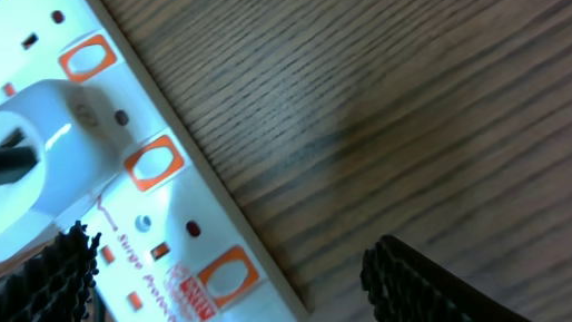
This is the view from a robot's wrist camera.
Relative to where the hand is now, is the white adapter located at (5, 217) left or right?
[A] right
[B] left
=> [B]
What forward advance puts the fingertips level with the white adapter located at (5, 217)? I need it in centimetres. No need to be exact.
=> 3 cm
